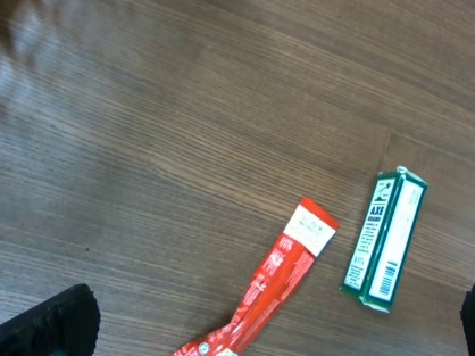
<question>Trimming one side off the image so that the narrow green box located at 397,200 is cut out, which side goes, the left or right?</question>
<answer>Right</answer>
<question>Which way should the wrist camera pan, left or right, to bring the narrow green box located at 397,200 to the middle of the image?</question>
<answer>Right</answer>
